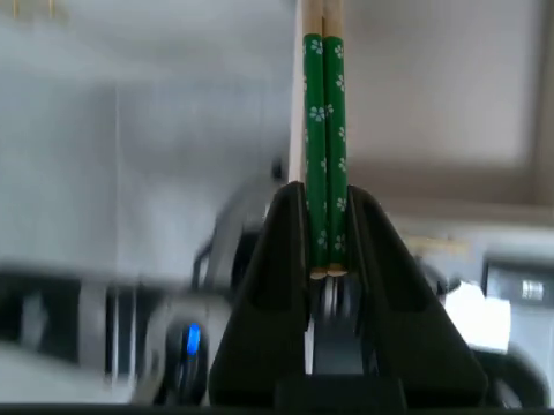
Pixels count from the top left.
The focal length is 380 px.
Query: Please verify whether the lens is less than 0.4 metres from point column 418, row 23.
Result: no
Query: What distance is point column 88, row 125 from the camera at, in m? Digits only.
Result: 1.218
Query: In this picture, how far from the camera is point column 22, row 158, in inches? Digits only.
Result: 41.9
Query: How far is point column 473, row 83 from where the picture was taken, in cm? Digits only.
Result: 58.8
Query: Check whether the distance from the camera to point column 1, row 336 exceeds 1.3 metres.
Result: no
